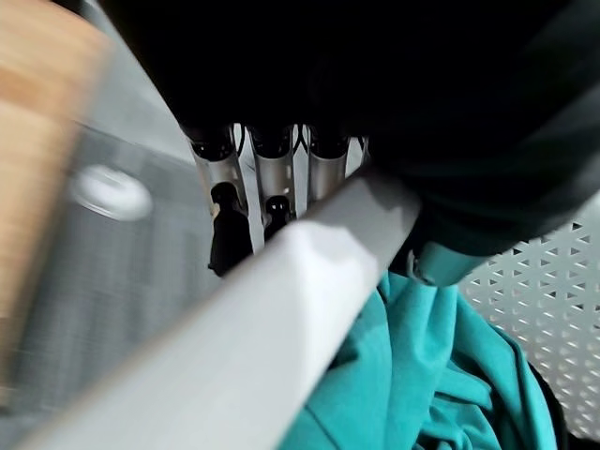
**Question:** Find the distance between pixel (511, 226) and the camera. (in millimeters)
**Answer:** Roughly 71mm.

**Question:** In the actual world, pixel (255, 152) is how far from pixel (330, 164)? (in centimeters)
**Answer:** It comes to 3.5cm.

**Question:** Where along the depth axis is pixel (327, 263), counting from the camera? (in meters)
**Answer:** Roughly 0.063m from the viewpoint.

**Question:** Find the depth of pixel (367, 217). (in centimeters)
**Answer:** Somewhere near 7.0cm.

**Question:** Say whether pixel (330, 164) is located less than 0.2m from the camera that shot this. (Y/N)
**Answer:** Y

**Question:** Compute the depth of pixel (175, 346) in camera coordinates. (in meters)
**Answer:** Looks like 0.049m.

